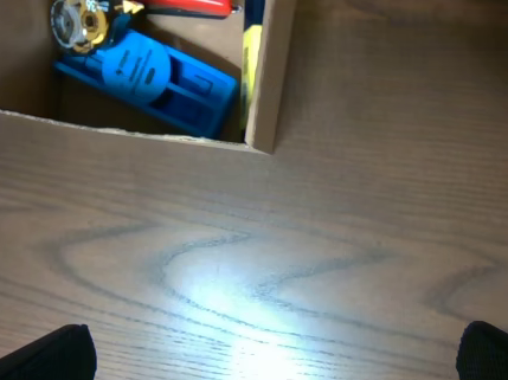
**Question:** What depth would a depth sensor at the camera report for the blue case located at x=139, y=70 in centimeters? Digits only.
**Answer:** 28.6

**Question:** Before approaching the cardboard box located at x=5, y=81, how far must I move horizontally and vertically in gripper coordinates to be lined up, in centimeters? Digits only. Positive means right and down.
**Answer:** -18.8, -4.4

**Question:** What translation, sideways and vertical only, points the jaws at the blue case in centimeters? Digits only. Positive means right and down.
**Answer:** -10.2, -4.8

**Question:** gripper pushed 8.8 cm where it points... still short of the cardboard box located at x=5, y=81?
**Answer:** Yes.

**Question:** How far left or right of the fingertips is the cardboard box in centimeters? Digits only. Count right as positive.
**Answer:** -18.8

